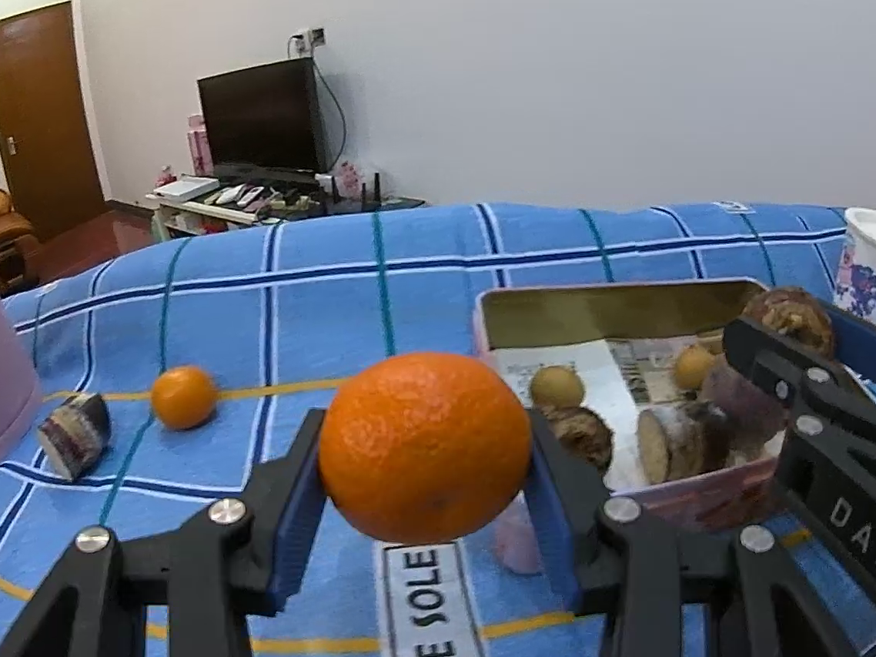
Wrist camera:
Q: Width across the small orange at 422,440, please.
A: ~1.8 inches
Q: how far away is the small orange at 422,440 from the blue checked cloth at 294,305
A: ~9.3 inches
Q: Which of the two, the blue checked cloth or the small orange at 422,440, is further from the camera?
A: the blue checked cloth
